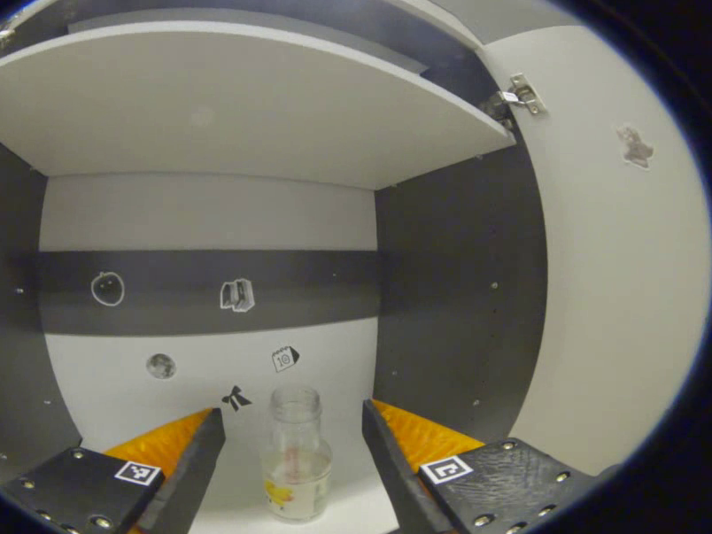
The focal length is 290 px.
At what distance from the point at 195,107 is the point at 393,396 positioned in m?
0.530

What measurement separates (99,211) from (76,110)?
16.6cm

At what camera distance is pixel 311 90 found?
0.186 meters

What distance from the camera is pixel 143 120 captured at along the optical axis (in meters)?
0.168

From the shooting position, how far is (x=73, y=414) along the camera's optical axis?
0.178 metres

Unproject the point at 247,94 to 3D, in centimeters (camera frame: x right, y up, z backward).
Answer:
(-7.7, 15.9, -17.5)

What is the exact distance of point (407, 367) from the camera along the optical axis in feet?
1.401

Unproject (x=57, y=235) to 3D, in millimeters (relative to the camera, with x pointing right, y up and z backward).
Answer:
(-346, 44, -191)

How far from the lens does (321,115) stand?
22.8cm

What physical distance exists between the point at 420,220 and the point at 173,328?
1.253 ft

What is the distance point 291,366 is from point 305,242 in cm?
21.3

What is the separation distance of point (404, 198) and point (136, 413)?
53.4 cm

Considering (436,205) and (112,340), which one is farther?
(436,205)

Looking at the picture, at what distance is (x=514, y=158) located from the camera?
27.4 centimetres

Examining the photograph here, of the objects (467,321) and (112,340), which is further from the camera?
(467,321)

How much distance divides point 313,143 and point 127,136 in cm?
20.4

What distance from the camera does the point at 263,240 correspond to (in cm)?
37.0

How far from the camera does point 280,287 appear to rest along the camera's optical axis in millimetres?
383

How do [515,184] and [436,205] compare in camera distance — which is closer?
[515,184]

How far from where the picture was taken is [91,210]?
0.222 m

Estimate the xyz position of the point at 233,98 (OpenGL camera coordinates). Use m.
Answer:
(-0.090, 0.158, -0.177)
